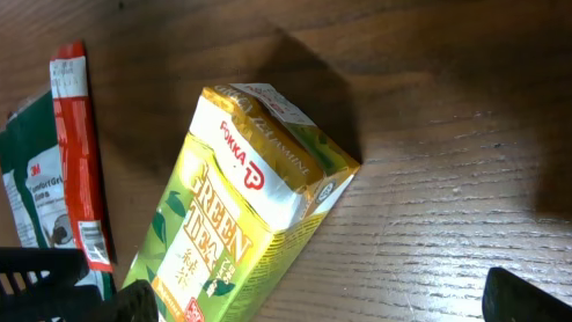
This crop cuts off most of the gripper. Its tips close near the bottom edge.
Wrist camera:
gap fingertips the red packet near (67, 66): 24 cm
